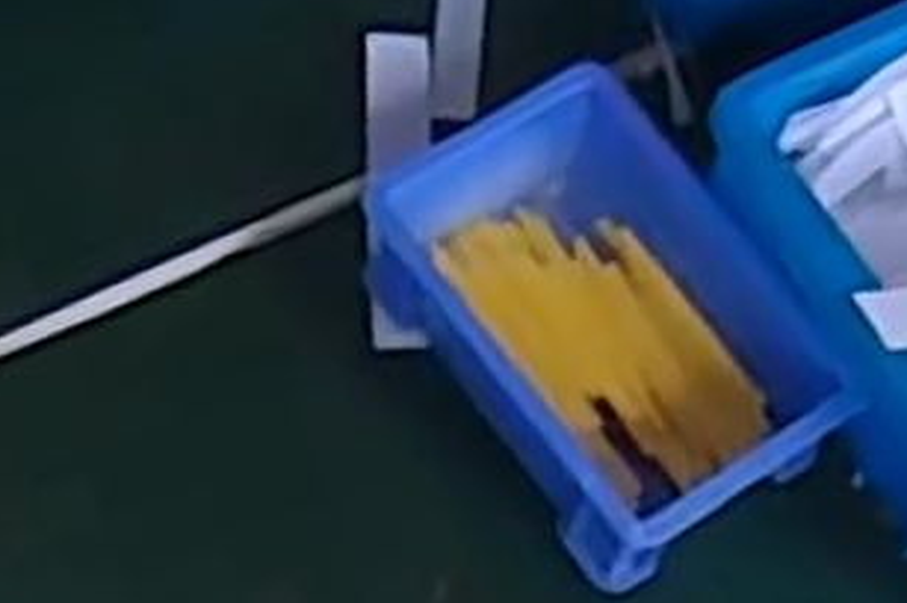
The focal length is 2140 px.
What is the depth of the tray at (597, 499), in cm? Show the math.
Edge pixels: (452, 136), (728, 507)
True size: about 14.9 cm
Apparent size = sqrt((728 - 452)^2 + (507 - 136)^2) = 462 px
Distance = focal length * true size / apparent size = 2140 * 14.9 / 462 = 69.0 cm
